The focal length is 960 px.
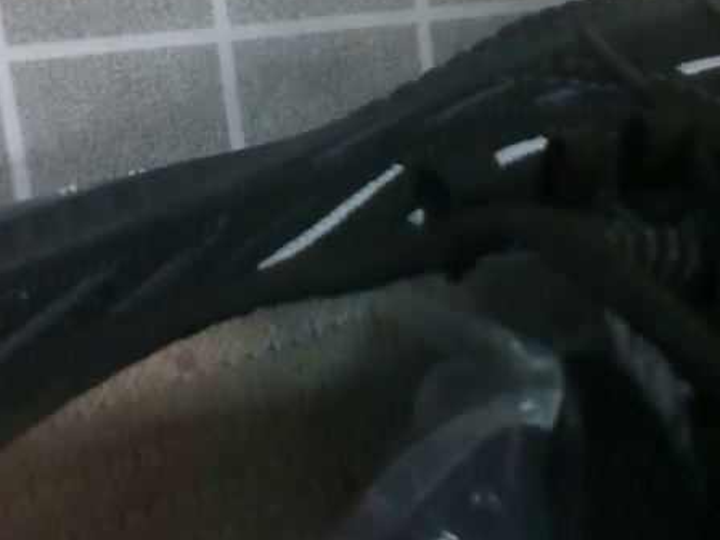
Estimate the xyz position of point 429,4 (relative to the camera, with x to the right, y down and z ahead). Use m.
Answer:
(0.014, -0.052, 0.187)

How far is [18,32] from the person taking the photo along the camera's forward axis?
16.6cm

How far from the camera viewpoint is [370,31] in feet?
0.603

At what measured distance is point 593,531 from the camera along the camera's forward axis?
7.8 cm

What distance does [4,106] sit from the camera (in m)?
0.166

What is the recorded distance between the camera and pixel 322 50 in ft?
0.595

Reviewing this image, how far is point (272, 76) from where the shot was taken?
0.179 metres

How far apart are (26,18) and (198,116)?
0.034m

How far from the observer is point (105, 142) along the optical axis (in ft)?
0.564

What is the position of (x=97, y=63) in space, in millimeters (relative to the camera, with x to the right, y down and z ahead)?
(-47, -37, 170)

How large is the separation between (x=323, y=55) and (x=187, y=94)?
0.088ft

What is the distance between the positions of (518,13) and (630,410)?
0.113m

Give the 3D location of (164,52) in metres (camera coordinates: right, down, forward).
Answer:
(-0.035, -0.039, 0.173)

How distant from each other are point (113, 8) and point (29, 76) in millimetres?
19

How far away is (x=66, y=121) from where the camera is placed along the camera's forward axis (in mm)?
170

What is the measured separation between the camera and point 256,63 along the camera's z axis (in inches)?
7.01
